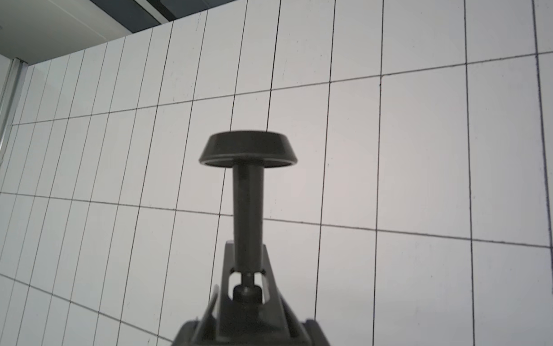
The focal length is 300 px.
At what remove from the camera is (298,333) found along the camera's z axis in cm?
7.9

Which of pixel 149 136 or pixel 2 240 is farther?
pixel 2 240

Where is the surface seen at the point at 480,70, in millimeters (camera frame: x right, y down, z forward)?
(193, -91, 304)

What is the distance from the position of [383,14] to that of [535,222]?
242mm

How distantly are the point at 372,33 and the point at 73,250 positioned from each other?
574 mm

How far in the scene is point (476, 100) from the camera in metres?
0.30

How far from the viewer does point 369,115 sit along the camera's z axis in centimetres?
34.0

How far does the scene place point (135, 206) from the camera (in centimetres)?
46.7

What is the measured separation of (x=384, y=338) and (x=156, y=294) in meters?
0.30

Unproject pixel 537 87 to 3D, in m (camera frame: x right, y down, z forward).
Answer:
(0.227, -0.070, 0.284)

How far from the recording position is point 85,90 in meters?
0.60

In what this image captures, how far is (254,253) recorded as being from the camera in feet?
0.31

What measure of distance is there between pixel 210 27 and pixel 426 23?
1.016 feet

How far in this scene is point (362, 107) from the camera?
1.131 feet

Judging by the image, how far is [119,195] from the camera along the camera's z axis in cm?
48.8

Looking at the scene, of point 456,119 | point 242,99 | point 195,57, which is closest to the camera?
point 456,119

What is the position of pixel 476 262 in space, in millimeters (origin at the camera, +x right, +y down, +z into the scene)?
(171, 71, 279)

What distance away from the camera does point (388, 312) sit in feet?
0.98

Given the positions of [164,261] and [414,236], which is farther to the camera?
[164,261]

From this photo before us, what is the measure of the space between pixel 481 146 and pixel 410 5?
16.3cm

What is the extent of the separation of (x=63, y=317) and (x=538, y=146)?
2.217 feet

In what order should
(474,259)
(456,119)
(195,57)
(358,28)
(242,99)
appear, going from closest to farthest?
(474,259) < (456,119) < (358,28) < (242,99) < (195,57)

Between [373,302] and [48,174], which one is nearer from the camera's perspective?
[373,302]
